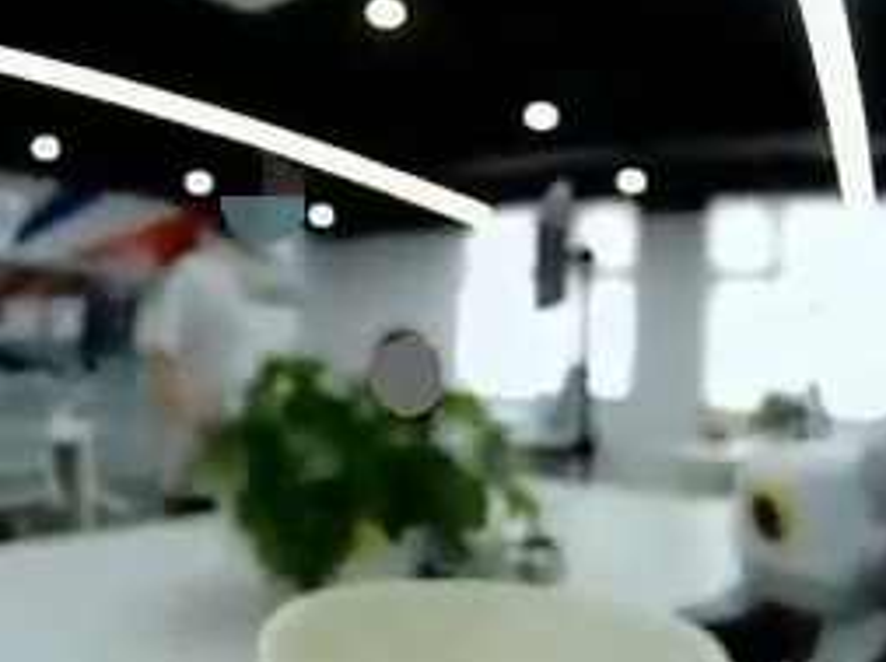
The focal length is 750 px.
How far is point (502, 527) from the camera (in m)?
0.82
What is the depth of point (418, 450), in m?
0.75
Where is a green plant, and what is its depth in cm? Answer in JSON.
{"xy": [313, 467], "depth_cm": 71.0}
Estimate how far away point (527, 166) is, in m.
5.52
